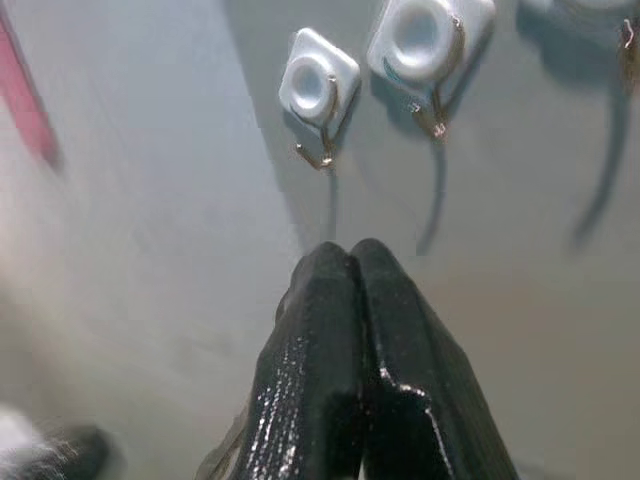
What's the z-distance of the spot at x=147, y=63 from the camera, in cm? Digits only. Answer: 27.8
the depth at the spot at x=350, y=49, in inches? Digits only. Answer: 6.4
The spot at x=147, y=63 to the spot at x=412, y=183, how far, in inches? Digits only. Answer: 8.6
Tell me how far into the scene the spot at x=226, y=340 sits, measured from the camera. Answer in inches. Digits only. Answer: 14.0
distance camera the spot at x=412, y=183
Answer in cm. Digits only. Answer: 16.5
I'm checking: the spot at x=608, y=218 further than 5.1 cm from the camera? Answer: Yep
